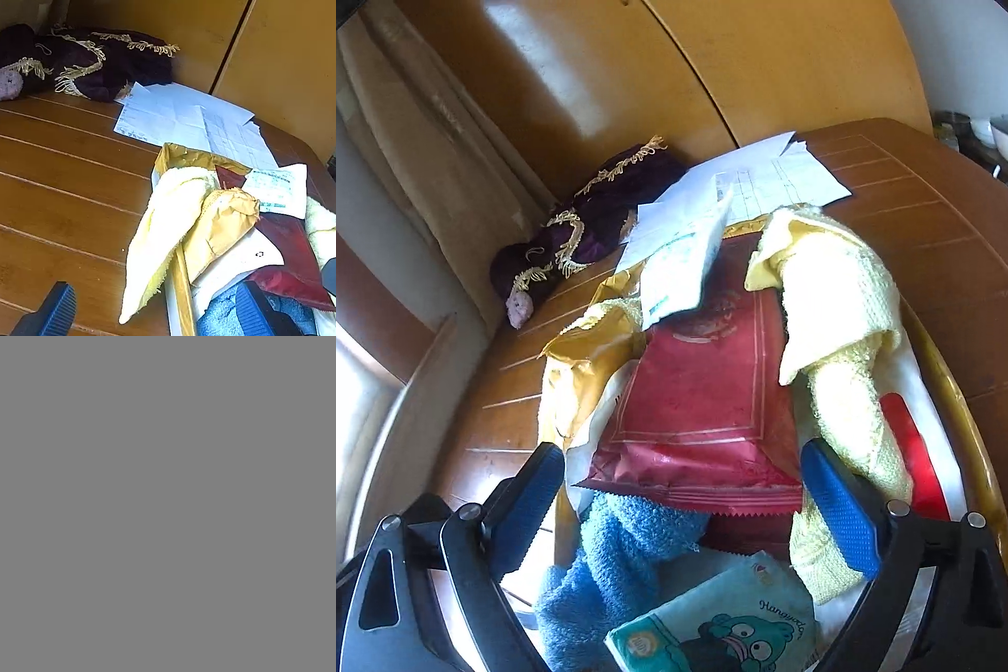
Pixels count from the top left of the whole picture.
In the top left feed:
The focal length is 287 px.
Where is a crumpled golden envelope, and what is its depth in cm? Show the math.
Location: (225, 227)
Opposite edges: (183, 254), (250, 194)
Apparent span = √((250 − 183)² + (254 − 194)²) = 90 px
Real span ≈ 6.0 cm
Depth = focal length × real span ÷ apparent span = 287 × 6.0 ÷ 90 = 19.1 cm
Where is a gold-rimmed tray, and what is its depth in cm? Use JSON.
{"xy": [181, 292], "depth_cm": 17.8}
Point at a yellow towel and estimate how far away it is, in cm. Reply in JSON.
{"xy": [165, 232], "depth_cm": 18.6}
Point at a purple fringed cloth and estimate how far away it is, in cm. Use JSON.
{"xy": [86, 60], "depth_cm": 41.7}
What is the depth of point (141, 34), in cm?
52.7
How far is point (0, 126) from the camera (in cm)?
31.0
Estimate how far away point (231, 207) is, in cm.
18.6
